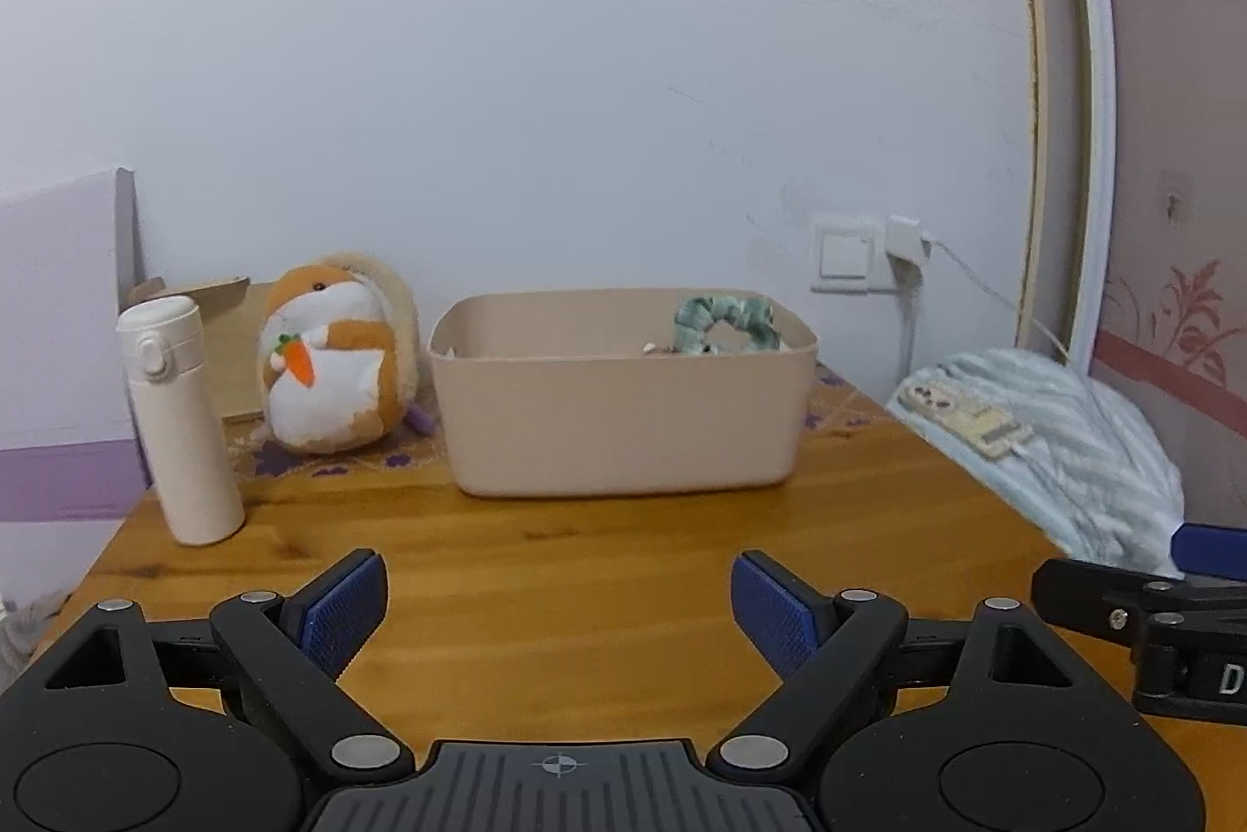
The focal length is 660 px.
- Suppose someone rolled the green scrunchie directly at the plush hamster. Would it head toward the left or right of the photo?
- left
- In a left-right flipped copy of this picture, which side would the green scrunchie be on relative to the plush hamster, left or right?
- left
